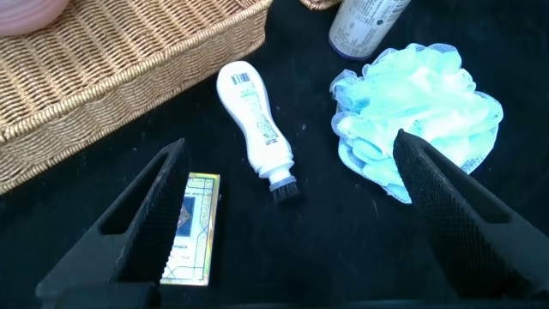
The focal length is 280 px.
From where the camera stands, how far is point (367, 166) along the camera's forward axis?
10.19 inches

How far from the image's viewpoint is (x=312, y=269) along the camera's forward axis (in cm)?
26.0

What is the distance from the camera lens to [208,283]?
0.800 ft

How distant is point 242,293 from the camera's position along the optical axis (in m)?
0.245

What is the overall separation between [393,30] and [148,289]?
0.426 meters

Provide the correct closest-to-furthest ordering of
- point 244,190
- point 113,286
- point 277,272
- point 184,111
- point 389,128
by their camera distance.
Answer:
point 113,286 → point 389,128 → point 277,272 → point 244,190 → point 184,111

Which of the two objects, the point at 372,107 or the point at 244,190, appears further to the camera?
the point at 244,190

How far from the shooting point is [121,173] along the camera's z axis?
0.267m

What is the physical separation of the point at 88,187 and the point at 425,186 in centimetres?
27.8

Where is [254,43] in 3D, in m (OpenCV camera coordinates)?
(-0.018, -0.129, 0.325)

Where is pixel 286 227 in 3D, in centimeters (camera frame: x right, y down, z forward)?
(1.6, 7.3, 27.0)

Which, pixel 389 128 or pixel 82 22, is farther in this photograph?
pixel 82 22

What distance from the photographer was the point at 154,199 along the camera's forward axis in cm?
8.6

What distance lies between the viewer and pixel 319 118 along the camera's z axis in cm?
31.8

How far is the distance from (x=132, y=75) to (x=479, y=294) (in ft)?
0.842

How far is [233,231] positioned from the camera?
263mm

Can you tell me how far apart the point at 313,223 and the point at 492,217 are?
0.203m

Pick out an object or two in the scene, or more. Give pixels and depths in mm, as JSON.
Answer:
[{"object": "small card box", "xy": [190, 227], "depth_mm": 241}, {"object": "white brush bottle", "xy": [256, 124], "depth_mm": 266}]
